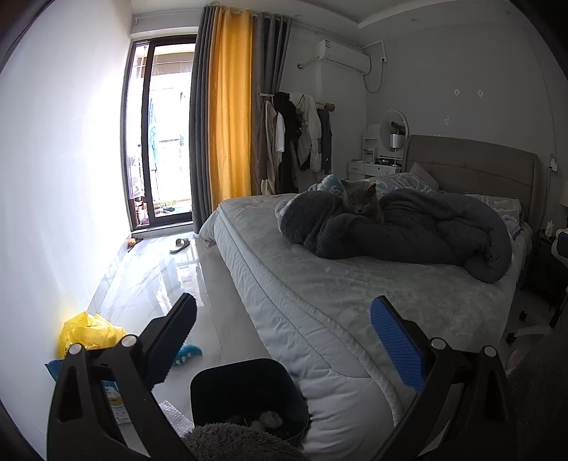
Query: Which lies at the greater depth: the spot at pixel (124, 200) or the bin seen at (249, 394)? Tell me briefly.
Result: The spot at pixel (124, 200) is the more distant one.
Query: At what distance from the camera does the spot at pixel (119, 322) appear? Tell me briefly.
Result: Depth: 84.1 centimetres.
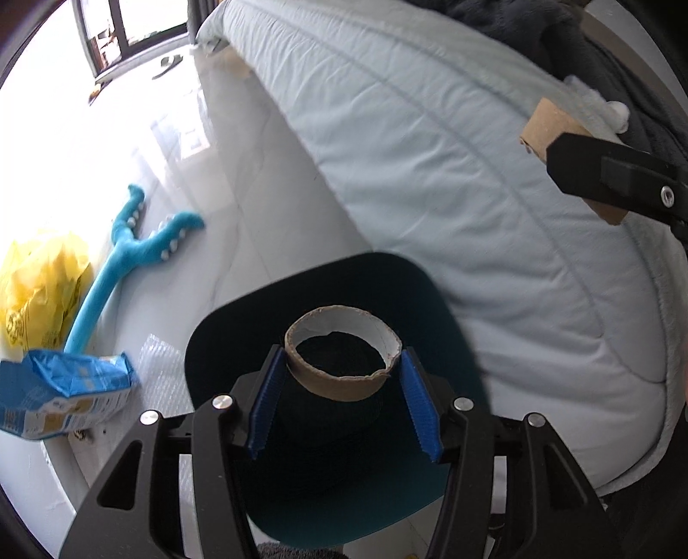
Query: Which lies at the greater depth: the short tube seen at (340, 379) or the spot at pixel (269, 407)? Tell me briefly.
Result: The short tube seen at (340, 379) is the more distant one.
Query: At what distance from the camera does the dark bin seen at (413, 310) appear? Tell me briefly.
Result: Depth: 23.0 centimetres.
